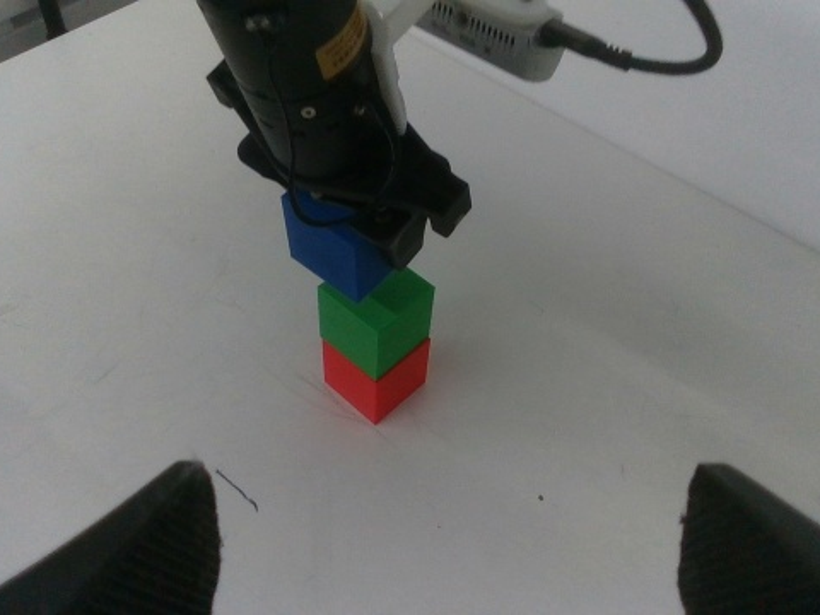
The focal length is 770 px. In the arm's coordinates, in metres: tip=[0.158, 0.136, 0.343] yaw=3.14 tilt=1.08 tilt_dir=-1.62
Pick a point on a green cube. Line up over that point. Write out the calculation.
Green cube: at (376, 327)
Spot straight below the gripper: below the picture
Error right in the picture ≈ -0.010 m
Error up in the picture ≈ 0.225 m
Picture right, in the arm's axes = (cos(yaw), sin(yaw)) = (cos(3.14), sin(3.14)) = (-1.000, 0.002)
Picture up, in the arm's axes = (-sin(yaw), cos(yaw)) = (-0.002, -1.000)
Move = error right · picture right + error up · picture up = -0.010 · (-1.000, 0.002) + 0.225 · (-0.002, -1.000) = (0.010, -0.225) m
Target = tip + move = (0.158, 0.136) + (0.010, -0.225) = (0.168, -0.089) m
Length of the move = √(0.010² + (-0.225)²) = 0.225 m
Lined up before the move (within 0.02 m)? 0.225 ≥ 0.02, so no
